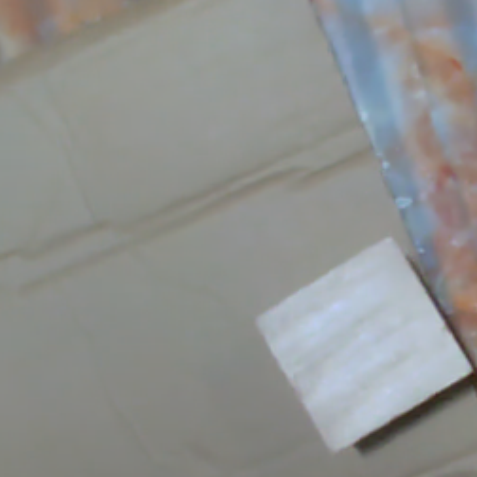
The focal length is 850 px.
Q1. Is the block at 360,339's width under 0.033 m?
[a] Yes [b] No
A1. b

